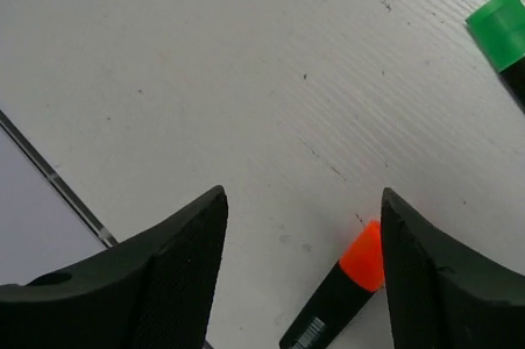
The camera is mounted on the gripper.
jaw tip to the green-ended highlighter at <509, 35> distance (centimetres): 13.8
